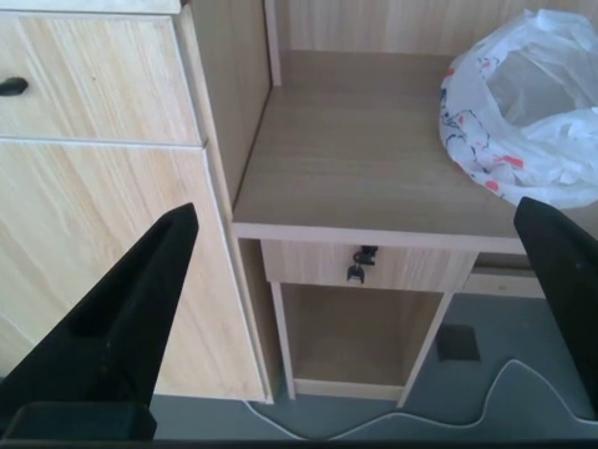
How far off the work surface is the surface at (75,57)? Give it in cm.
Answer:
19.6 centimeters
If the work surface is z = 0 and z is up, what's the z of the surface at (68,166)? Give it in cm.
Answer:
7.3 centimeters
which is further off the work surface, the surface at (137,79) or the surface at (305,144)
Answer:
the surface at (137,79)
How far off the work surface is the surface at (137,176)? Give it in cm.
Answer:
6.5 centimeters
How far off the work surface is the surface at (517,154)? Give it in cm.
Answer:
6.9 centimeters
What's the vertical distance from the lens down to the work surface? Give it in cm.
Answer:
37.9 centimeters
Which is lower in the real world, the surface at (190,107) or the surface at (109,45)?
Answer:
the surface at (190,107)
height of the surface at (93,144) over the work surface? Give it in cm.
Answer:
10.4 centimeters
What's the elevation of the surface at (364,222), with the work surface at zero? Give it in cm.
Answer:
0.0 centimeters
